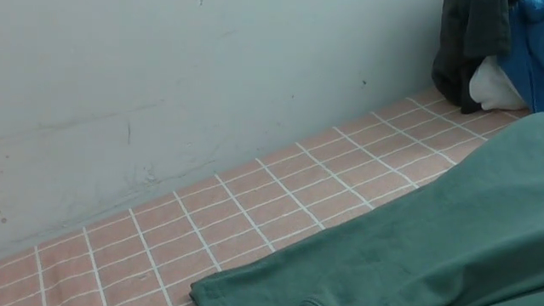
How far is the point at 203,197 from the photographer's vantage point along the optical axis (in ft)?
2.60

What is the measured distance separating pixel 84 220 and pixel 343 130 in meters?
0.29

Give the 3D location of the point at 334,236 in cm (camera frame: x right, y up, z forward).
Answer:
(5.1, -6.9, 63.2)

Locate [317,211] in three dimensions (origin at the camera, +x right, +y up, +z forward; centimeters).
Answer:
(4.1, -5.3, 69.8)

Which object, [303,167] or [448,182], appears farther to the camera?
[303,167]

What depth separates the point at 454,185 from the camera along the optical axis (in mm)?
577

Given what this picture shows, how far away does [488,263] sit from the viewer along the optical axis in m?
0.46

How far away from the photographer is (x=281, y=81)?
84.5 cm

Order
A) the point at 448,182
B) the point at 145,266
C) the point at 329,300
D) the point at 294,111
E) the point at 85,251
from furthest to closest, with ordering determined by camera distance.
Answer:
the point at 294,111, the point at 85,251, the point at 145,266, the point at 448,182, the point at 329,300

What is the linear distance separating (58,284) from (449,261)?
15.40 inches

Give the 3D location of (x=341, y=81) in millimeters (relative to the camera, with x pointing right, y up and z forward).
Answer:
(79, 81, 872)

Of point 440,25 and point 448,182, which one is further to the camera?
point 440,25

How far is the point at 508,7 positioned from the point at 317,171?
9.56 inches

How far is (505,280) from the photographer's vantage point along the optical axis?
0.46 m

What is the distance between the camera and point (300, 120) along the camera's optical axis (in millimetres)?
869

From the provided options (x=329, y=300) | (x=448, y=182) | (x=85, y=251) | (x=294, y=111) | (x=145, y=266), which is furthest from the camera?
(x=294, y=111)

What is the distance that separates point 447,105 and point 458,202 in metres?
0.31

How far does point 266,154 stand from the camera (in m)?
0.86

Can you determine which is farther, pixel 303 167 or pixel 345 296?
pixel 303 167

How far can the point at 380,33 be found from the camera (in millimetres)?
867

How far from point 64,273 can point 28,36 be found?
21.8 centimetres

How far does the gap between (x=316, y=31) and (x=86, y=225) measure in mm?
317

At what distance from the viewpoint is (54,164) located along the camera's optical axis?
785mm
